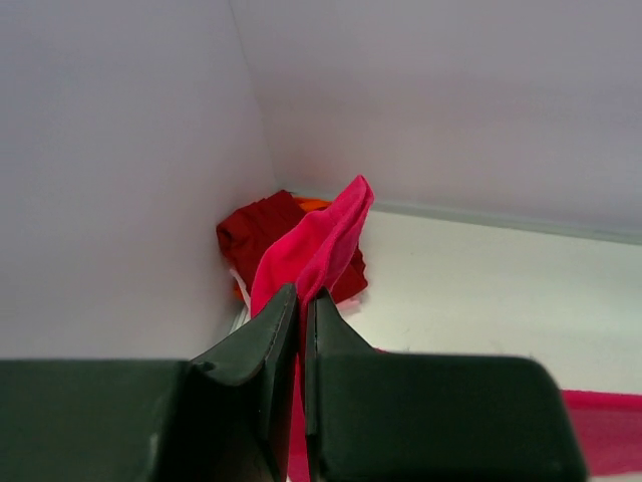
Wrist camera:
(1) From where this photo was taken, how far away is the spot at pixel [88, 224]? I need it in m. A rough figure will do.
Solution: approx. 0.38 m
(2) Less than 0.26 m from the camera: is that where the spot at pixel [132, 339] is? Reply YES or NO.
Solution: NO
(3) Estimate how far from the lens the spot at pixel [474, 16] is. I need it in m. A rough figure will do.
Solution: approx. 0.52 m
